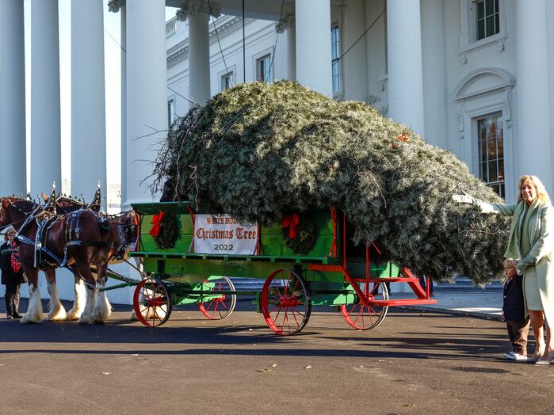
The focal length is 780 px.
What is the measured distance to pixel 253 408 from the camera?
609cm

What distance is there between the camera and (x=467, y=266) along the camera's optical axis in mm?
8399

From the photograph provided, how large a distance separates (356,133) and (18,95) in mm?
19785

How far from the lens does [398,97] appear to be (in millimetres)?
19725

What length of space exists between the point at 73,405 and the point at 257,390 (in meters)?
1.54

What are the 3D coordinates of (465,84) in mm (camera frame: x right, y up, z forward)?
(5658, 3697, 23440)

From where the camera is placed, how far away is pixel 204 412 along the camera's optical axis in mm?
6004

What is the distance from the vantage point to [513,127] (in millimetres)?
21702

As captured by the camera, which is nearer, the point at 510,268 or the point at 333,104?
the point at 510,268

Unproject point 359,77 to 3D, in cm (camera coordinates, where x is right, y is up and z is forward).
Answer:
(290, 459, 2760)

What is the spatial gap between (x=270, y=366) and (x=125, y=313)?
813 cm

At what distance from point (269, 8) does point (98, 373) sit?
24774 millimetres

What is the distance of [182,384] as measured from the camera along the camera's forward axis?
7151 mm

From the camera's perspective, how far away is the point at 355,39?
27.9m

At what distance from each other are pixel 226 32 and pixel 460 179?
1199 inches

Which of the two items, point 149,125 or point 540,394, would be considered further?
point 149,125

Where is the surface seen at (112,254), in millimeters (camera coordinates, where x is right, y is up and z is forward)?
(-2824, -808, 13511)

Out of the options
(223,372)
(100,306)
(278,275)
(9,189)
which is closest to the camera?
(223,372)

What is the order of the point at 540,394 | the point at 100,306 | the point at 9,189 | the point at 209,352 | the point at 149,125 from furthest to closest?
the point at 9,189 > the point at 149,125 > the point at 100,306 > the point at 209,352 > the point at 540,394

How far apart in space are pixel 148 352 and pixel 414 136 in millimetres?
4190

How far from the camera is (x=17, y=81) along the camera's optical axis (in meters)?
26.7

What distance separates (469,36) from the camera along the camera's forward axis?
2359 cm

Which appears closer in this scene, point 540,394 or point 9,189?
point 540,394
